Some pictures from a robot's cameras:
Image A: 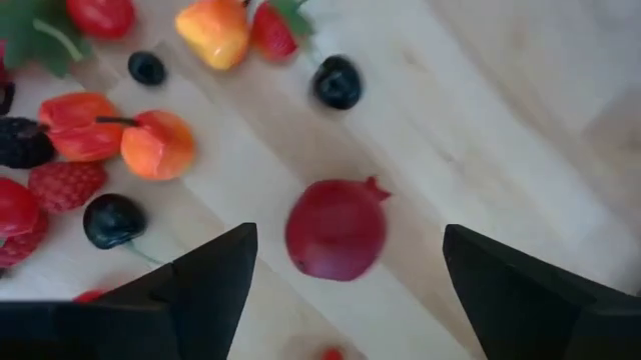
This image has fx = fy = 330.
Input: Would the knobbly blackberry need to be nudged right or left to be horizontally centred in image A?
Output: Right.
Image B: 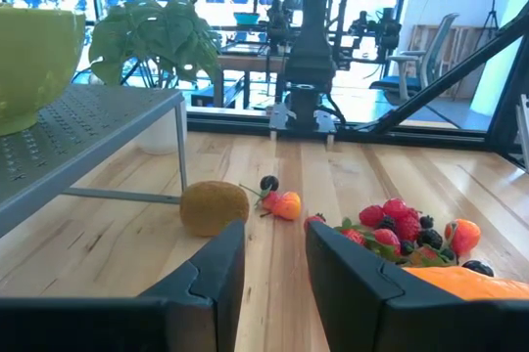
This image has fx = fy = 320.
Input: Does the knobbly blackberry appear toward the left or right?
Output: Right.
